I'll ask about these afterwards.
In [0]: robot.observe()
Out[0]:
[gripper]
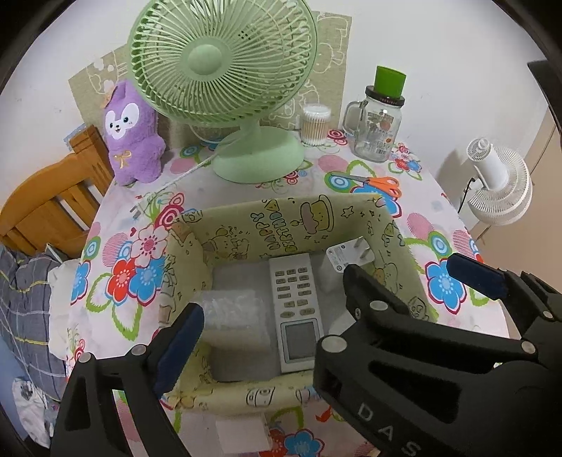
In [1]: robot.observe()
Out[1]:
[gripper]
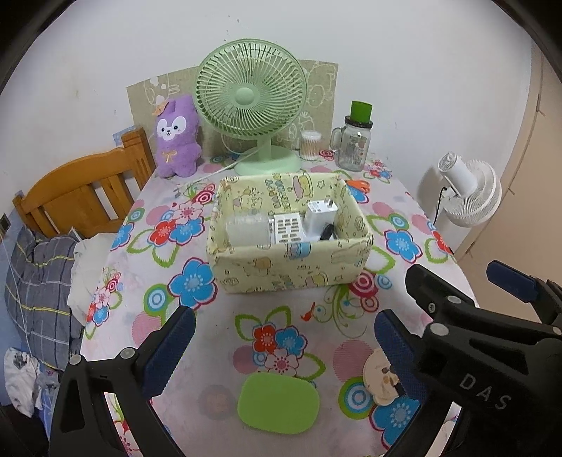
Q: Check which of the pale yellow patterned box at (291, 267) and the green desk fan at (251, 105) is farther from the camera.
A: green desk fan
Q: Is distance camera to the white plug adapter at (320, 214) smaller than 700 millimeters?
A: Yes.
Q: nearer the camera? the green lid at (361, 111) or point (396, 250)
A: point (396, 250)
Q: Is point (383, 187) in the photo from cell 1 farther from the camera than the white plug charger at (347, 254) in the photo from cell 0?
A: Yes.
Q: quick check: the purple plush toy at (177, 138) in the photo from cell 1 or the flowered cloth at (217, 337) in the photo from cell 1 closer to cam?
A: flowered cloth
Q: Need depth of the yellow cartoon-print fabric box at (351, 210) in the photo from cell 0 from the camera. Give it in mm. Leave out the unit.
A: 201
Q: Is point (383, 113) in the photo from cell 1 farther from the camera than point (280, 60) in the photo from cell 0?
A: Yes.
